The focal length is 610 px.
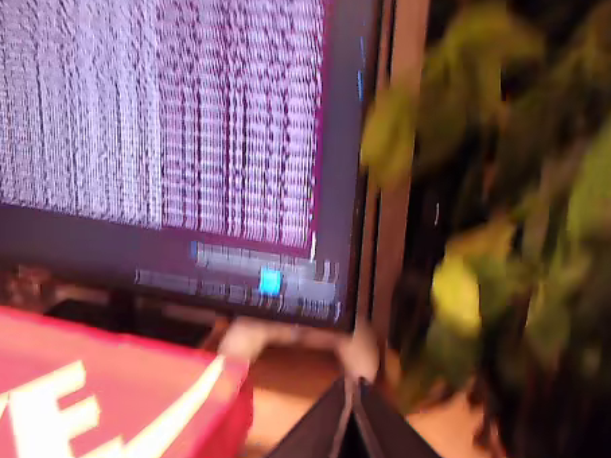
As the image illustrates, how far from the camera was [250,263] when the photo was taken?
18.93 inches

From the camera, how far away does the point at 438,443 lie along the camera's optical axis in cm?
52.3

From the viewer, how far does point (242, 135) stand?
0.449 meters

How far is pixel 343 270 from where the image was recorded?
1.504 feet

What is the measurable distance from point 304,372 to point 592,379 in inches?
11.32

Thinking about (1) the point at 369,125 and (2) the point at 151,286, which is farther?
(2) the point at 151,286

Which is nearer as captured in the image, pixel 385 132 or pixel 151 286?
pixel 385 132

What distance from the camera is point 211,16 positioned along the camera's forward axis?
0.427m

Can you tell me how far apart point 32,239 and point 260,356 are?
24.6 cm

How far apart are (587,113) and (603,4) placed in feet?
0.253

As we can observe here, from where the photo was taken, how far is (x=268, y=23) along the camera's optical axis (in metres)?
0.417

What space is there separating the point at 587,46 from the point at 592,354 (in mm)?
226

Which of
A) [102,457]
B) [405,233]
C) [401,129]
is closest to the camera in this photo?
[102,457]

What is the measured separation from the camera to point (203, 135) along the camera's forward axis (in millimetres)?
458

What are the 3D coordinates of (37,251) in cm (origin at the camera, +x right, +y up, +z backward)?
(-22.9, -2.0, -54.1)

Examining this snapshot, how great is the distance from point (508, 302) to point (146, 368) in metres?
0.254

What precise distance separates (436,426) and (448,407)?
0.107ft

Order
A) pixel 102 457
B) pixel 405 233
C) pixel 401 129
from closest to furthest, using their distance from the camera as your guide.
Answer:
pixel 102 457 → pixel 401 129 → pixel 405 233

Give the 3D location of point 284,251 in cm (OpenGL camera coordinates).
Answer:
(-1.6, -1.7, -46.8)

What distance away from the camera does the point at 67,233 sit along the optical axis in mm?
525

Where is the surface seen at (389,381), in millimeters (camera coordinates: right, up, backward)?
(82, -149, -584)

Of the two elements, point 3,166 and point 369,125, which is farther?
point 3,166

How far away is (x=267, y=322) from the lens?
0.493 metres
